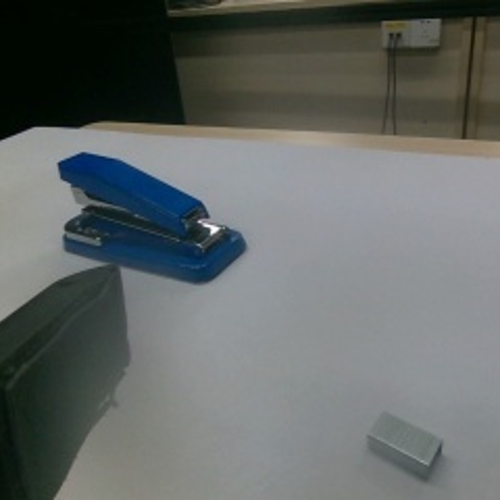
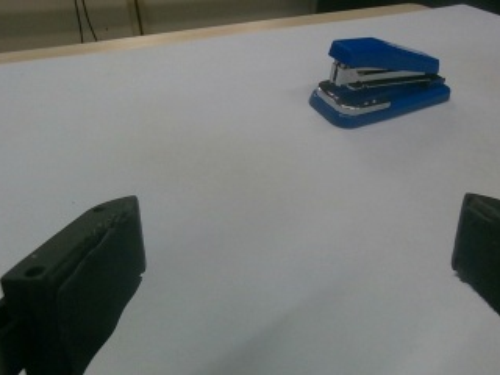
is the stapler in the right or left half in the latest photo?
right
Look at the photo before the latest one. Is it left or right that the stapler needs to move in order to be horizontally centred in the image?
right
